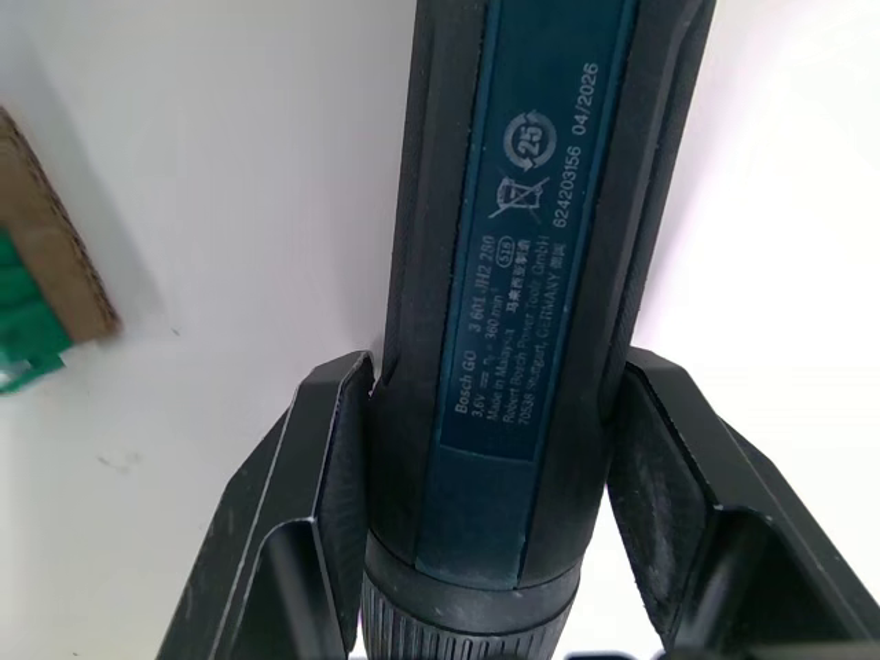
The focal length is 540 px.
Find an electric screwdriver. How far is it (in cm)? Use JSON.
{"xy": [547, 109], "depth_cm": 6.2}
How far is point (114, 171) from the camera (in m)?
0.109
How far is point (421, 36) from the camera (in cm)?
6.7
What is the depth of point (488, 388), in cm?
7.1
